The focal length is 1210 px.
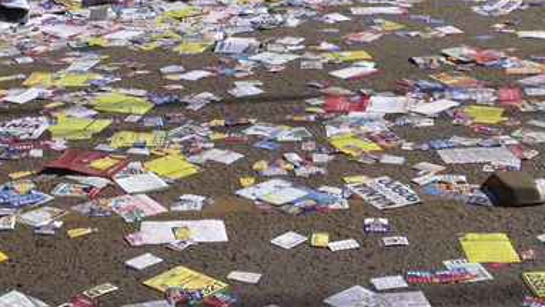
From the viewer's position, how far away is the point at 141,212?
14.9 ft

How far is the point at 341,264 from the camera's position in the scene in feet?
13.5

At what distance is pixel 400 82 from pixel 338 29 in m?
1.14

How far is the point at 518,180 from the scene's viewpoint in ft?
15.3

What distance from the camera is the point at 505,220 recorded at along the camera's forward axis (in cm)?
446

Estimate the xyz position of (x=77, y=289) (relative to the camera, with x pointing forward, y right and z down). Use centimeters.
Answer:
(393, -64, 44)

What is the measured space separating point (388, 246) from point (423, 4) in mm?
3717

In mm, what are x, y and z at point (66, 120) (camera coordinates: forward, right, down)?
(5558, -958, -152)

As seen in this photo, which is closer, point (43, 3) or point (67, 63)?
point (67, 63)

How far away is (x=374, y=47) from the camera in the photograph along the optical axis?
6.73 metres

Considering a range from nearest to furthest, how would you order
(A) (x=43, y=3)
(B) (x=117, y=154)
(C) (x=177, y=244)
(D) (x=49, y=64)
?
1. (C) (x=177, y=244)
2. (B) (x=117, y=154)
3. (D) (x=49, y=64)
4. (A) (x=43, y=3)

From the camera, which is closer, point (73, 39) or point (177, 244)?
point (177, 244)

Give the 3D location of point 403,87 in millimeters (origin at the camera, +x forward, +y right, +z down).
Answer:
(6012, 646, -326)

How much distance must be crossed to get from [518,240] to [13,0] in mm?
4382

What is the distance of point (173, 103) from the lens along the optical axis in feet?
19.1

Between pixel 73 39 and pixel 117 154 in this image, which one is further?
pixel 73 39

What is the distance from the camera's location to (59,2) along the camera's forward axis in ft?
25.6

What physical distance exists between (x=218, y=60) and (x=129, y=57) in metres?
0.51

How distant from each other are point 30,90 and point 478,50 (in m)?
2.44

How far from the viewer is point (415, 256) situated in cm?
417

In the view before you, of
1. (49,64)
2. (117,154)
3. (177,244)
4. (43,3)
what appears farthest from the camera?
(43,3)

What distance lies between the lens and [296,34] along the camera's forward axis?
7.03 m

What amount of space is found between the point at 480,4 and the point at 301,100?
2.29 metres
